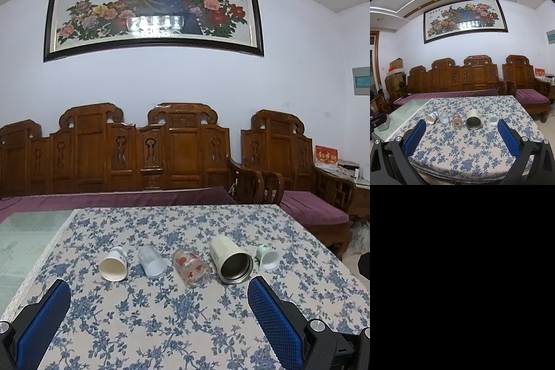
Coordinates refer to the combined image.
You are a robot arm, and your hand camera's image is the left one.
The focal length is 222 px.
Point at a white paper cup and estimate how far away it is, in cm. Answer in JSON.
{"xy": [114, 264], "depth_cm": 53.3}
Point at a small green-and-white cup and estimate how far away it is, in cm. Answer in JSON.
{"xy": [267, 256], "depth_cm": 55.2}
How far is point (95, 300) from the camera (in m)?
0.477
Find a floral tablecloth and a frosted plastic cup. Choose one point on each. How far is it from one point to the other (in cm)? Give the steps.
Floral tablecloth: pixel (160, 333), depth ≈ 39.4 cm
Frosted plastic cup: pixel (152, 261), depth ≈ 56.2 cm
Offset in the image plane ≈ 11.5 cm
Depth offset = 56.2 - 39.4 = 16.8 cm
Distance = √(offset in the image plane² + depth offset²) = √(11.5² + 16.8²) = 20.4 cm
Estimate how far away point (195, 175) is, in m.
1.613
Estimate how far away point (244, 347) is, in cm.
34.7
